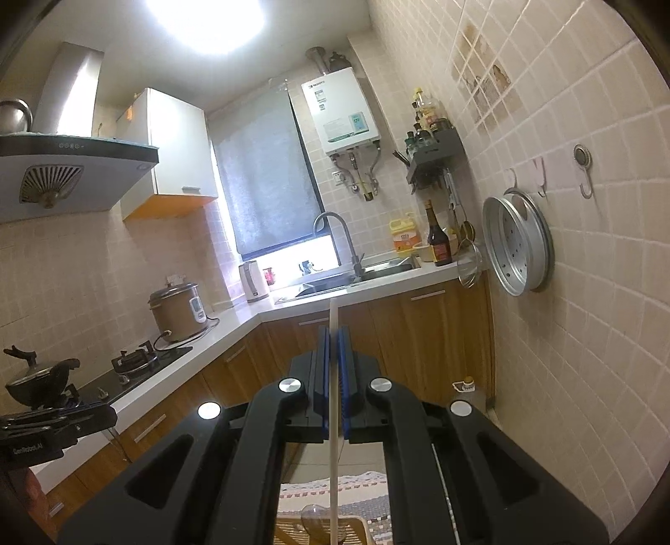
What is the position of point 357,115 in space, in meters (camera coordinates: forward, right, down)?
(1.278, 0.131, -0.898)

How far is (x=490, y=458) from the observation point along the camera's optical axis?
0.159 feet

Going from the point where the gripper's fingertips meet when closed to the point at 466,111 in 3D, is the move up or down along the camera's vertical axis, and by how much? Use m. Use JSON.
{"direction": "up", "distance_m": 0.521}

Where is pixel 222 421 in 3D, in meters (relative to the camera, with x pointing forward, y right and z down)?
(0.060, -0.032, 0.043)

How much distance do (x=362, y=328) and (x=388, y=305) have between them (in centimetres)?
14.7

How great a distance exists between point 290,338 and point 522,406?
1.027m

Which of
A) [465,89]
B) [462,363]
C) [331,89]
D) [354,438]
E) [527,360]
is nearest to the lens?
[354,438]

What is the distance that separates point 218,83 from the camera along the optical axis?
1.327 metres

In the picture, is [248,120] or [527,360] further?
[248,120]

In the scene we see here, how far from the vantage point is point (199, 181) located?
1260 millimetres

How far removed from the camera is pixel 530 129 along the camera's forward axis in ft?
1.086

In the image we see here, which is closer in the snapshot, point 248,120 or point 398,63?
point 398,63

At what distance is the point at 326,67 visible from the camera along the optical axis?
1.293 meters

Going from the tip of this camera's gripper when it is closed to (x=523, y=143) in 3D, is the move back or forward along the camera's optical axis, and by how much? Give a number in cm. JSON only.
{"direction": "forward", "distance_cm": 25.1}

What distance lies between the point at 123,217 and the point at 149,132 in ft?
1.542

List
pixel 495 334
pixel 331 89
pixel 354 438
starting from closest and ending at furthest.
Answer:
pixel 354 438 → pixel 495 334 → pixel 331 89

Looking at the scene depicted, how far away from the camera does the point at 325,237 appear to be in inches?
64.90

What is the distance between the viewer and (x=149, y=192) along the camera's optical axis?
0.944 m

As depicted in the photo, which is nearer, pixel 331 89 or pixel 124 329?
pixel 124 329

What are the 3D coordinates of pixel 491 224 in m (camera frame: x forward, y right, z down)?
(0.634, 0.452, -0.141)

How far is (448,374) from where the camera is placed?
1.035 meters

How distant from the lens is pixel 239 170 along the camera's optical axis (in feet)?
5.366

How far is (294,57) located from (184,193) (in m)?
1.178

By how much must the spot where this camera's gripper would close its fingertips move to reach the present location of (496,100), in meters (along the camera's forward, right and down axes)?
(0.271, 0.368, -0.428)

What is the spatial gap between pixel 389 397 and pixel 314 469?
4.436 feet

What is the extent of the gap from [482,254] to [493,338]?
403mm

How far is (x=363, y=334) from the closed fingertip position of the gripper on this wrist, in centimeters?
98.0
